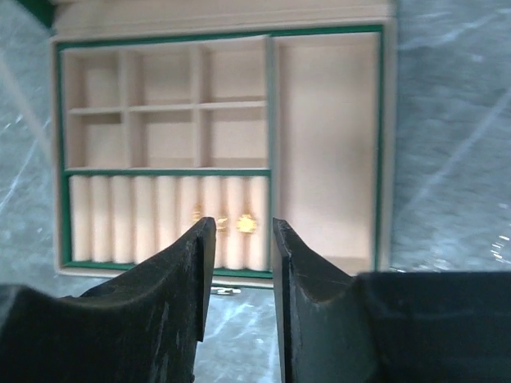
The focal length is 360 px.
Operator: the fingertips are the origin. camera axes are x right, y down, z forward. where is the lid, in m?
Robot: (-0.108, -0.133, 0.088)
